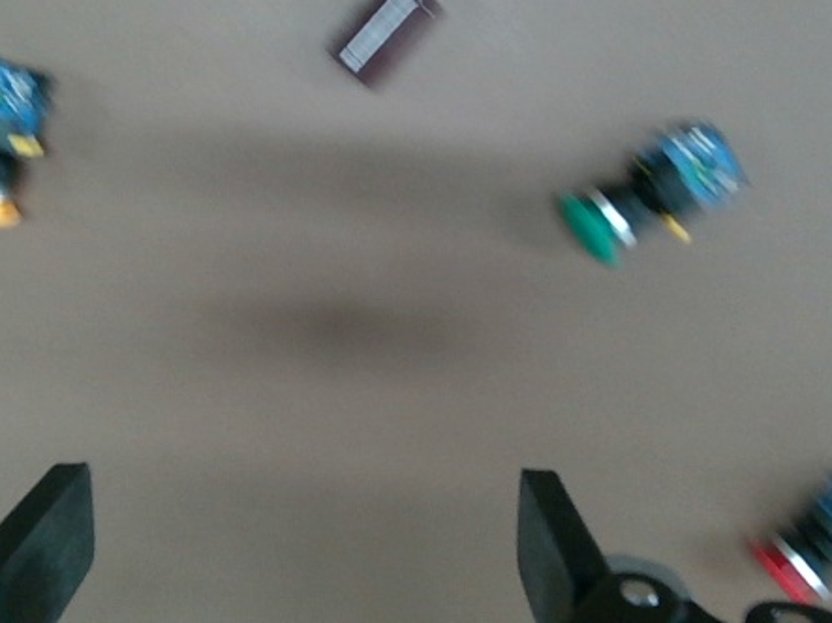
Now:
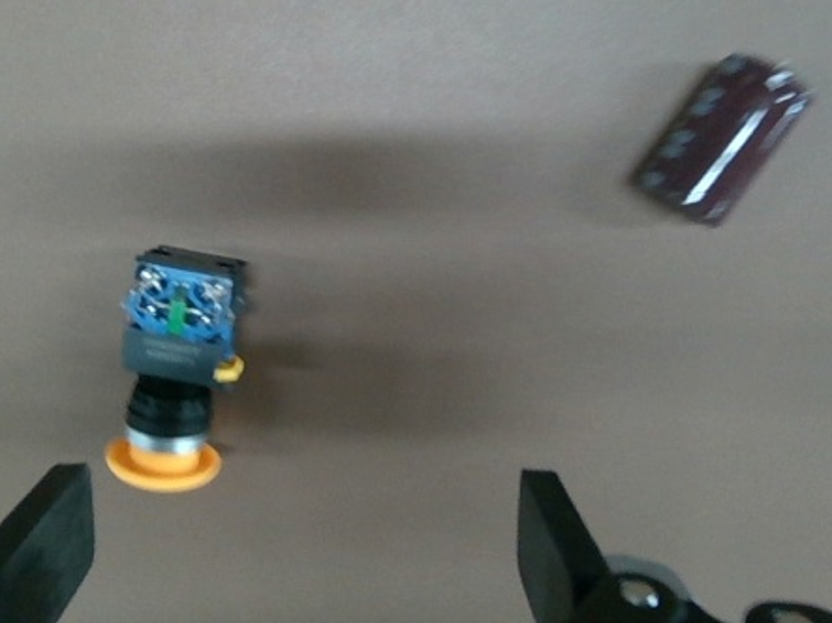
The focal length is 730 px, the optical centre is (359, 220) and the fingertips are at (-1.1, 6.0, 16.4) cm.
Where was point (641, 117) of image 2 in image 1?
[339, 5]
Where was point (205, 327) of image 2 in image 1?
[11, 111]
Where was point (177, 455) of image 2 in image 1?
out of view
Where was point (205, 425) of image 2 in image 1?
[8, 182]
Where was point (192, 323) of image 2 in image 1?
[0, 105]
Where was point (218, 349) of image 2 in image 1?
[18, 129]
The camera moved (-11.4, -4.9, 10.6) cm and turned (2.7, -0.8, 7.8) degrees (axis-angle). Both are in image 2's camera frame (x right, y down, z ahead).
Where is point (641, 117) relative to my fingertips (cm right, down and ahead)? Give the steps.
Same point in image 1: (339, 5)
Lens distortion: small
Corrected for the turn = (339, 5) rotated by (-2.7, 0.8, -7.8) degrees = (323, 46)
Shift in x = 323 - 641 = -318 px
Pixels from centre = 323 - 359 = -36 px
Depth = (focal length * move right - pixels from centre * move ahead) / shift = (730 * (-11.4) - (-36) * 10.6) / (-318) = (-8322 - (-381.6)) / (-318) = -7940.4 / (-318) = 25.0 cm
Right of the camera = (x - centre x) * depth / focal length = (641 - 359) * 25.0 / 730 = 9.7 cm
Down from the camera = (y - centre y) * depth / focal length = (117 - 220) * 25.0 / 730 = -3.5 cm
Offset = (right, down, depth) - fingertips = (9.7, -3.5, 25.0) - (-1.1, 6.0, 16.4) = (10.8, -9.5, 8.6) cm
Between the fingers? no
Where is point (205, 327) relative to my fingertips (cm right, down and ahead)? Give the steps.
Same point in image 1: (11, 111)
Lens distortion: small
Corrected for the turn = (11, 111) rotated by (-2.7, 0.8, -7.8) degrees = (16, 193)
Shift in x = 16 - 205 = -189 px
Pixels from centre = 16 - 359 = -343 px
Depth = (focal length * move right - pixels from centre * move ahead) / shift = (730 * (-11.4) - (-343) * 10.6) / (-189) = (-8322 - (-3635.8)) / (-189) = -4686.2 / (-189) = 24.8 cm
Right of the camera = (x - centre x) * depth / focal length = (205 - 359) * 24.8 / 730 = -5.2 cm
Down from the camera = (y - centre y) * depth / focal length = (327 - 220) * 24.8 / 730 = 3.6 cm
Offset = (right, down, depth) - fingertips = (-5.2, 3.6, 24.8) - (-1.1, 6.0, 16.4) = (-4.1, -2.4, 8.4) cm
Between the fingers? no
